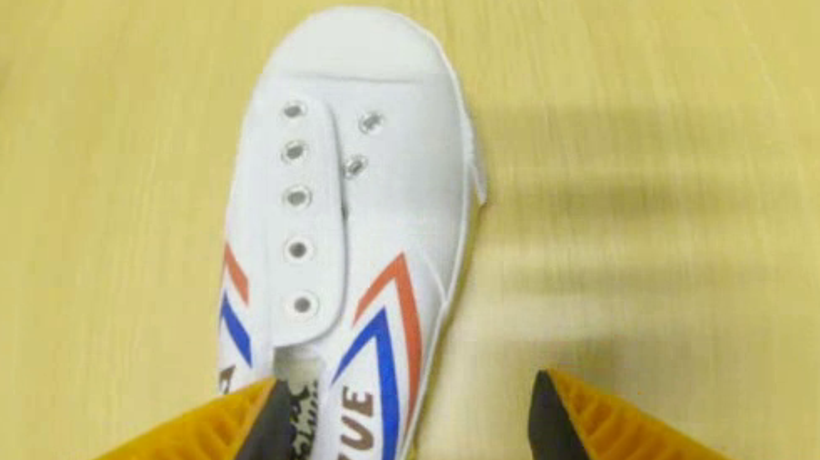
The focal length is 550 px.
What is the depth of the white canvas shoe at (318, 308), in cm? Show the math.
Physical size ≈ 7.1 cm
Opposite edges: (220, 291), (445, 331)
Size in pixels = sqrt((445 - 220)^2 + (331 - 291)^2) = 229 px
Depth = focal length * physical size / size in pixels = 550 * 7.1 / 229 = 17.1 cm
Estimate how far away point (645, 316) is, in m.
0.185
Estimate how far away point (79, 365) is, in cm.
21.3
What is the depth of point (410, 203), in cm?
16.9
